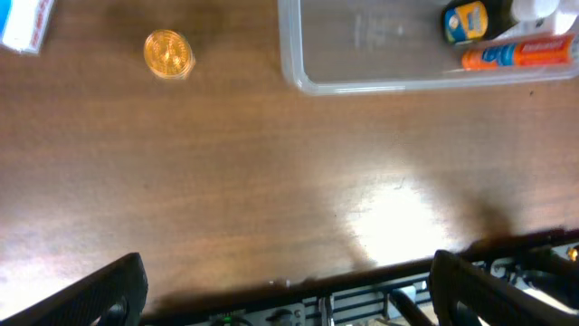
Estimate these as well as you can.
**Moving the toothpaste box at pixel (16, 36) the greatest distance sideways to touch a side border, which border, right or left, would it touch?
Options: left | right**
right

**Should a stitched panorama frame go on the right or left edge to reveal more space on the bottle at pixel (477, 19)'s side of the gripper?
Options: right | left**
right

